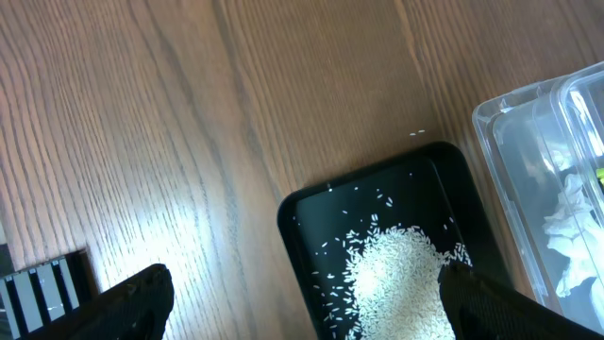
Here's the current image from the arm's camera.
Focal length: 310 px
- Check whether the black tray located at column 425, row 178 lies right of the TCP.
- yes
- How far forward, along the gripper's axis, is the black tray located at column 425, row 178 from the tips of the jaws in mm?
- 216 millimeters
